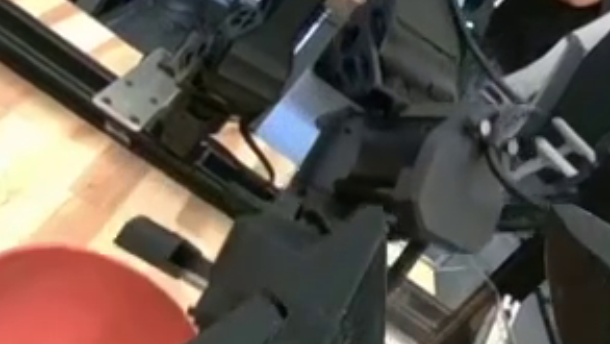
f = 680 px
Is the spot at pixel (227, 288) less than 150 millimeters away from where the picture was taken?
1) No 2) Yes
1)

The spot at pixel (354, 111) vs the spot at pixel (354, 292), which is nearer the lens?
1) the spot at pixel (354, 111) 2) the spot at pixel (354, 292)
2)

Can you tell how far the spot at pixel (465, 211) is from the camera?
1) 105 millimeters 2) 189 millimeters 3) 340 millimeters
3)

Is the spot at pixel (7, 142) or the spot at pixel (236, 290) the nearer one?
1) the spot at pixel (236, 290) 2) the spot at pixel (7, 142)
1)

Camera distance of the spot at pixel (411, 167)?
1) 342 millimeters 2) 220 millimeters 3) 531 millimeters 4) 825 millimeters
1)

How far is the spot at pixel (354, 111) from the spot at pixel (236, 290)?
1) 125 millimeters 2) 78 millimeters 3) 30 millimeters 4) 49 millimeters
1)

